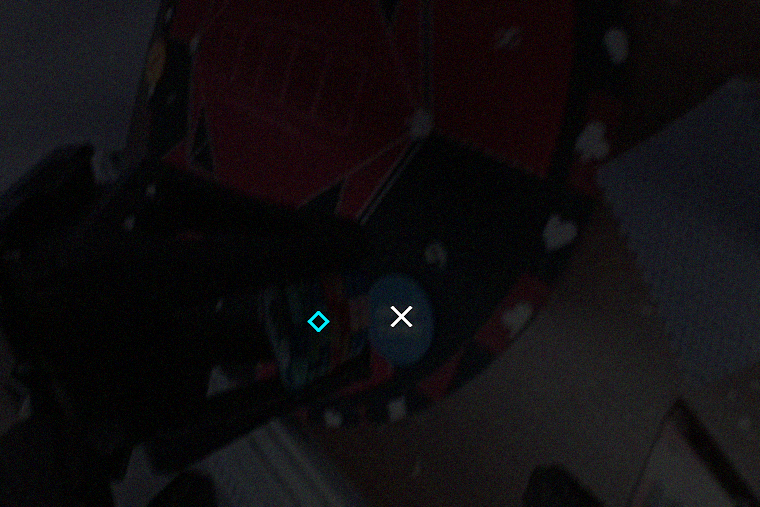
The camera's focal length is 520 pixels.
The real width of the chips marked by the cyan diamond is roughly 2.9 centimeters.
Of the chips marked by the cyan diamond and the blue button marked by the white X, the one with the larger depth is the blue button.
